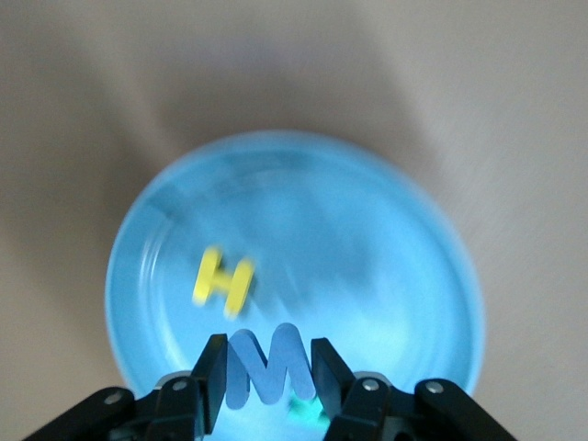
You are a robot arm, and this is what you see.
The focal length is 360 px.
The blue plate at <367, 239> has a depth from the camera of seven inches.
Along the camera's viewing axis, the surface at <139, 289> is eight inches out.
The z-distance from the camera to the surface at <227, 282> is eight inches.
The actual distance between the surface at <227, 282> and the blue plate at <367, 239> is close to three inches.
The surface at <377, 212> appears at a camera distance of seven inches.
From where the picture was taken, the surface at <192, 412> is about four inches away.
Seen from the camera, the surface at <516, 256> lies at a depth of seven inches.
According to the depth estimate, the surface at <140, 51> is eight inches from the camera.
